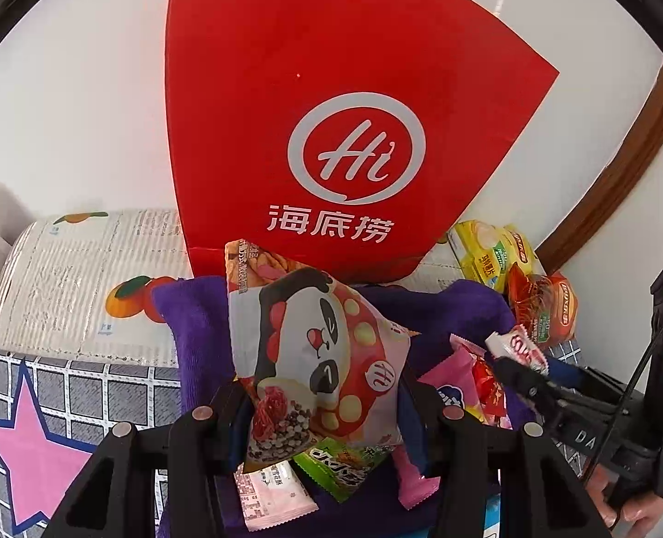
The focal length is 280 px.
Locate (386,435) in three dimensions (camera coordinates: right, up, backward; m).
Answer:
(0.022, -0.064, -0.095)

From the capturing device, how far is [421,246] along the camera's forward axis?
250 millimetres

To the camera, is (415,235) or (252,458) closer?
(252,458)

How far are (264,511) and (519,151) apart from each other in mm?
493

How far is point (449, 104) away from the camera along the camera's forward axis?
0.134m

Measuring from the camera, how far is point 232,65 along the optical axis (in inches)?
4.07

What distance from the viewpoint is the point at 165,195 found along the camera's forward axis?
279mm

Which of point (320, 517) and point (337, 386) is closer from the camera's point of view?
point (337, 386)

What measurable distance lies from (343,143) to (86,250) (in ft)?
0.944

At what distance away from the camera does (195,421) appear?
68 millimetres

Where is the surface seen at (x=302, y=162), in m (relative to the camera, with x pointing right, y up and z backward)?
(-0.017, 0.064, -0.161)

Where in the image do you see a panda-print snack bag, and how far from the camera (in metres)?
[317,349], 0.090 metres

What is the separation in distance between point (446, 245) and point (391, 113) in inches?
11.46

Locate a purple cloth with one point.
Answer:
[194, 335]

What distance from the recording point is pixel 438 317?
27.7 centimetres

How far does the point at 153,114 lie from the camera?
0.201m

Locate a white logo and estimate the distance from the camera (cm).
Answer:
[331, 128], 14.3 cm

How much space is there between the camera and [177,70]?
97 mm

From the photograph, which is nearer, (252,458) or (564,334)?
(252,458)

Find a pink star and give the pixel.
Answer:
(32, 435)

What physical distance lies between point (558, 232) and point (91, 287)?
813mm
